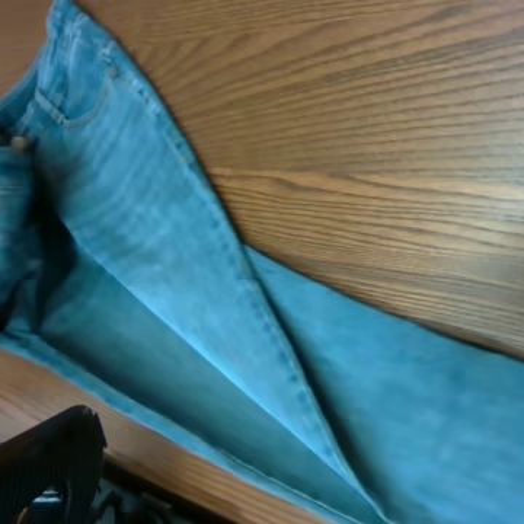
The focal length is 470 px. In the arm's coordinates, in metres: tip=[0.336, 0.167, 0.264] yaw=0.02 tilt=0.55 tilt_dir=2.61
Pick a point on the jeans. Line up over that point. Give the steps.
Jeans: at (370, 417)
Spot straight below the gripper: (502, 260)
Offset right in the image ~ -0.097 m
Offset up in the image ~ -0.141 m
Image right, in the arm's axes = (cos(yaw), sin(yaw)) = (cos(0.02), sin(0.02)) = (1.000, 0.020)
Image up, in the arm's axes = (-sin(yaw), cos(yaw)) = (-0.020, 1.000)
Move = offset right * image right + offset up * image up = -0.097 * (1.000, 0.020) + (-0.141) * (-0.020, 1.000) = (-0.094, -0.143) m
Target = tip + move = (0.336, 0.167) + (-0.094, -0.143) = (0.242, 0.024) m
Distance to move = sqrt((-0.094)**2 + (-0.143)**2) = 0.171 m
Lined up already (within 0.02 m)? 0.171 >= 0.02, so no
